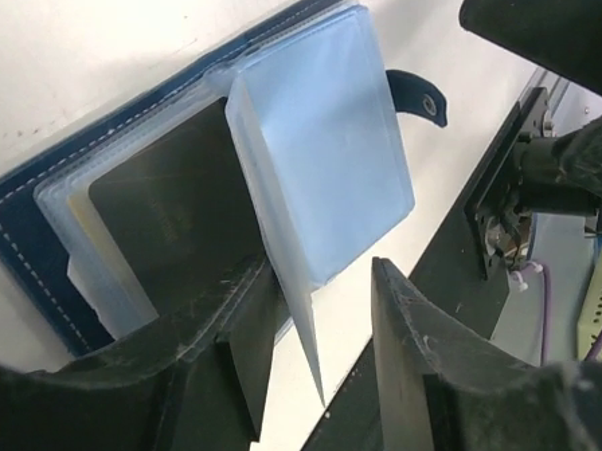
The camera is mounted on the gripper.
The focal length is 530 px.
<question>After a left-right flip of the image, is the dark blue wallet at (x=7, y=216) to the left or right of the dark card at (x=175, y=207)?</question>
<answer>right</answer>
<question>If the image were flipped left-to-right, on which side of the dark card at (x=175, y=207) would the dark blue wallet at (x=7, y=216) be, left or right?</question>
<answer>right</answer>
